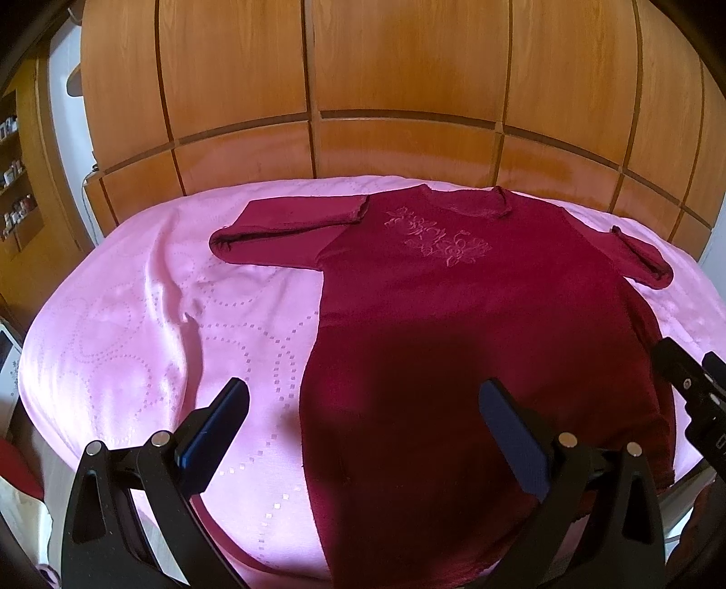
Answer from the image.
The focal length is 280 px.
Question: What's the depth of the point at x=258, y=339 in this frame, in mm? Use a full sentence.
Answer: In camera coordinates, the point at x=258, y=339 has a depth of 241 mm.

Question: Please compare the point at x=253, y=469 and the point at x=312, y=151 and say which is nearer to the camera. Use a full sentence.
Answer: Comparing how far the point at x=253, y=469 and the point at x=312, y=151 are from the camera, the nearer is the point at x=253, y=469.

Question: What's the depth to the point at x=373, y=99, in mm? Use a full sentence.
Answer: In this image, the depth of the point at x=373, y=99 is roughly 460 mm.

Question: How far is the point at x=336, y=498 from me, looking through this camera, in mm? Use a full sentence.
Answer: The estimated depth of the point at x=336, y=498 from the camera is 143 mm.

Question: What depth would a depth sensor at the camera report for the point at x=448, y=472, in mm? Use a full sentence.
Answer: The point at x=448, y=472 sits 153 mm from the camera.

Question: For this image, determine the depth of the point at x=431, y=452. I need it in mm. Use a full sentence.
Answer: The distance between the camera and the point at x=431, y=452 comes out to 164 mm.

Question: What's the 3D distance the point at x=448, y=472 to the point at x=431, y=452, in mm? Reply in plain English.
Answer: Straight-line distance, the point at x=448, y=472 to the point at x=431, y=452: 19 mm.

